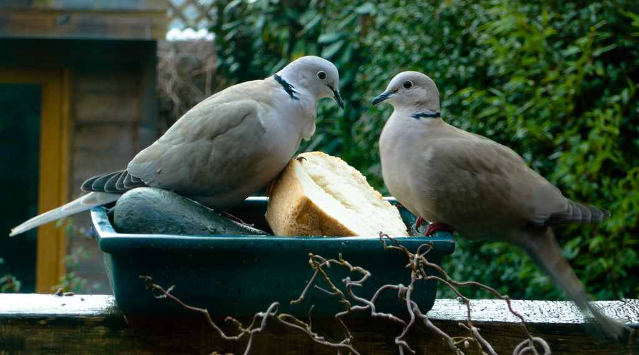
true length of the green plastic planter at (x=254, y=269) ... 25 cm
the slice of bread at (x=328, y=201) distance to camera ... 71 cm
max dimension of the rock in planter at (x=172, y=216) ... 13 cm
